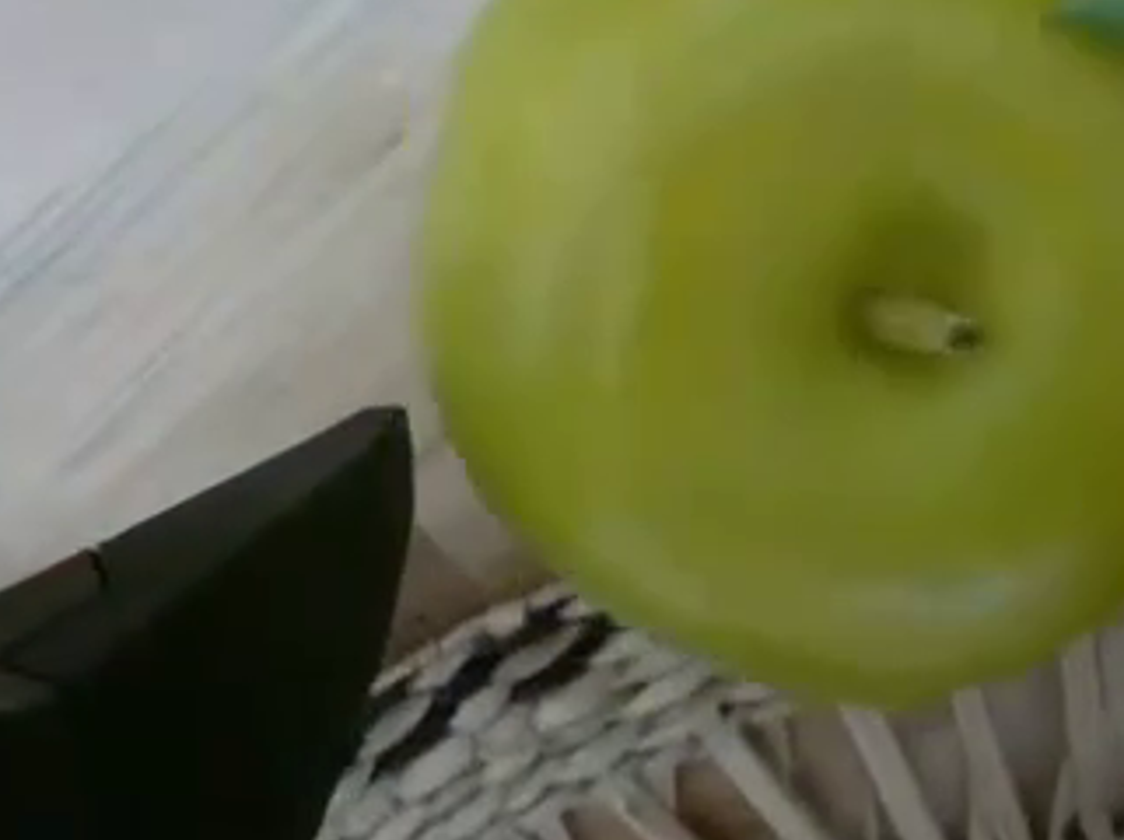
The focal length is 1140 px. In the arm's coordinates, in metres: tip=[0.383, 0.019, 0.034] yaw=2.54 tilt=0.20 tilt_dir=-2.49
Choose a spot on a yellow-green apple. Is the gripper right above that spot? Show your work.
Yellow-green apple: at (845, 320)
Spot straight below the gripper: (805, 457)
Offset right in the picture ≈ -0.001 m
Offset up in the picture ≈ 0.019 m
Picture right, in the arm's axes = (cos(yaw), sin(yaw)) = (cos(2.54), sin(2.54)) = (-0.824, 0.566)
Picture up, in the arm's axes = (-sin(yaw), cos(yaw)) = (-0.566, -0.824)
Move = offset right · picture right + offset up · picture up = -0.001 · (-0.824, 0.566) + 0.019 · (-0.566, -0.824) = (-0.010, -0.016) m
New position = tip + move = (0.383, 0.019) + (-0.010, -0.016) = (0.373, 0.003) m
Length of the move = √((-0.010)² + (-0.016)²) = 0.019 m
Lined up (within 0.02 m)? 0.019 < 0.02, so yes
